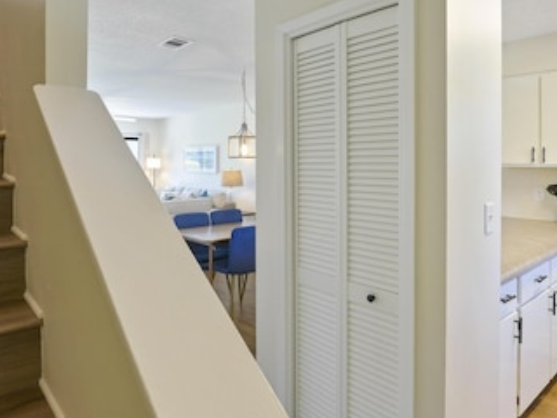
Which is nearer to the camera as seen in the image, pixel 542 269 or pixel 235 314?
pixel 542 269

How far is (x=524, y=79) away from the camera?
3325 millimetres

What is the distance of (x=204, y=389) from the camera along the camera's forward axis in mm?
658

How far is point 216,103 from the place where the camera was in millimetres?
7535

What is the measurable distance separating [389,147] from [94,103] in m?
1.07

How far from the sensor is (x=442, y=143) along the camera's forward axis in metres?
1.42

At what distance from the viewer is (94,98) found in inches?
46.5

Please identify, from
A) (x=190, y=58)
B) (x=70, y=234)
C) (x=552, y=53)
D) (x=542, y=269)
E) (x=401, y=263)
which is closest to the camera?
(x=70, y=234)

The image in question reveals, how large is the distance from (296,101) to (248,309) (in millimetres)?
2964

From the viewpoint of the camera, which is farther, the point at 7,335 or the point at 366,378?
the point at 366,378

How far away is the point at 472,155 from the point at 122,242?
127cm

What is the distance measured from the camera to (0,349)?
3.85 feet

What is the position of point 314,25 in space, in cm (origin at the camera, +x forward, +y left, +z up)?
(181, -16, 83)

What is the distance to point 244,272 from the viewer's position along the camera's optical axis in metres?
4.13

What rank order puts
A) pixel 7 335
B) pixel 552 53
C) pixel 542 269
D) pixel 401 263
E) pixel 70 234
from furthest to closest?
pixel 552 53
pixel 542 269
pixel 401 263
pixel 7 335
pixel 70 234

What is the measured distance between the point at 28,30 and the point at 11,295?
35.2 inches

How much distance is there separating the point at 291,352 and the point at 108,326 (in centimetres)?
146

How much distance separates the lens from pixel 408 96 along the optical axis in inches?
57.9

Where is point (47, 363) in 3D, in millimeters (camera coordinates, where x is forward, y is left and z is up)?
(1199, 646, -420)

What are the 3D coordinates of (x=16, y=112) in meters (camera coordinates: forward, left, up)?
(1.46, 0.96, 0.36)

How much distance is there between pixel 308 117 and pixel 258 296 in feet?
3.28

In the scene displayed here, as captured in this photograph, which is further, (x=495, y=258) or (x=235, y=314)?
(x=235, y=314)

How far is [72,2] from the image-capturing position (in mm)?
1207
